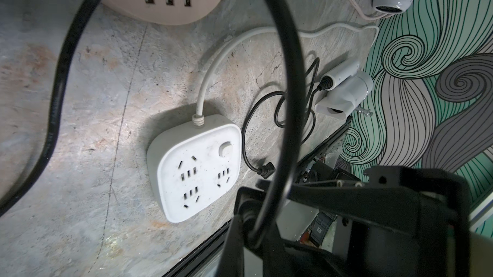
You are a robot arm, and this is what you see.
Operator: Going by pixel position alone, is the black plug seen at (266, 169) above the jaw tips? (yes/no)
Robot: Yes.
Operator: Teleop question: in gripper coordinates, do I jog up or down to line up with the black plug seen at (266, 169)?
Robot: Down.
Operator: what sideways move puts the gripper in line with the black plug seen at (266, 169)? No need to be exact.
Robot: Right by 0.02 m.
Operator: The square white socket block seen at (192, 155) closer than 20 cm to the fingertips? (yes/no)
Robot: Yes.
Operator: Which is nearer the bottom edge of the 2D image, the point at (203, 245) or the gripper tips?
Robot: The point at (203, 245).
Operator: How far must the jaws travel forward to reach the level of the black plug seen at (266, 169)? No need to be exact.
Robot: Approximately 0.18 m.
